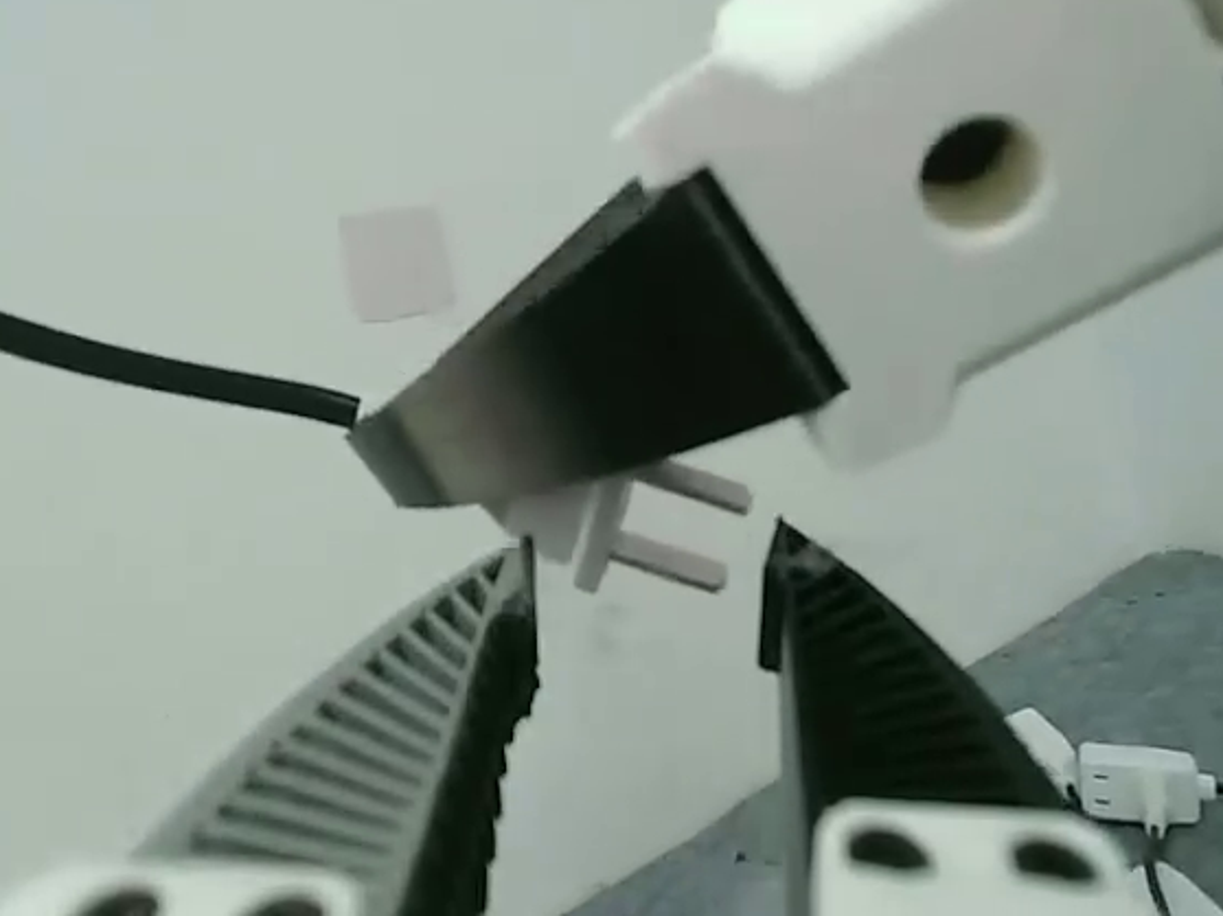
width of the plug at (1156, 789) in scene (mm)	33
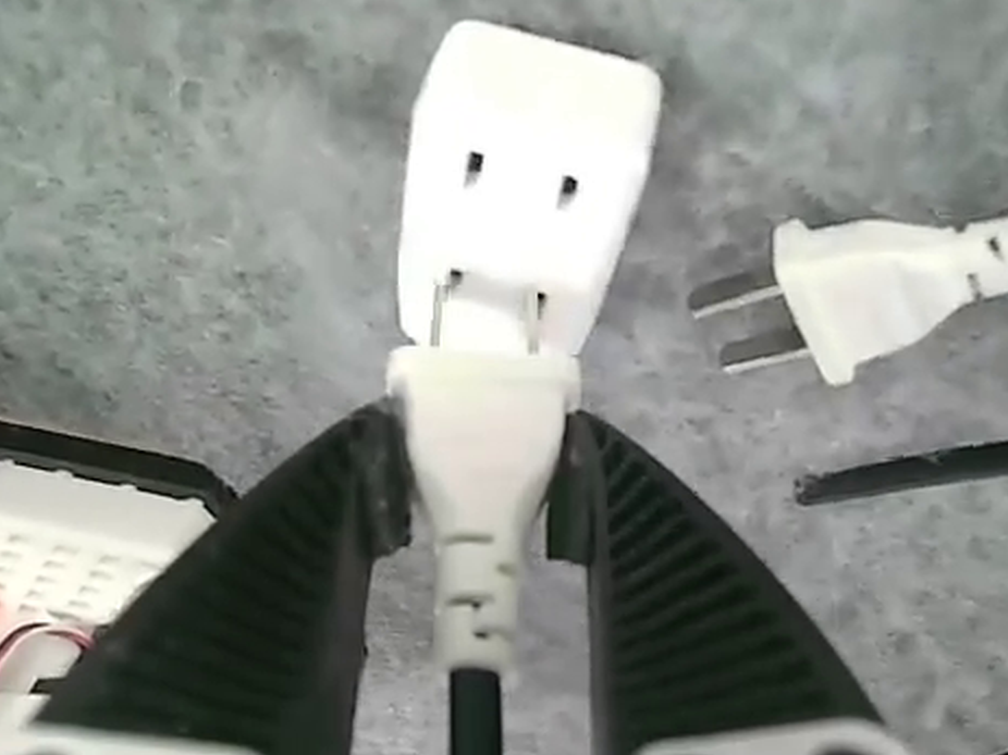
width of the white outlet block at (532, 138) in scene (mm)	32
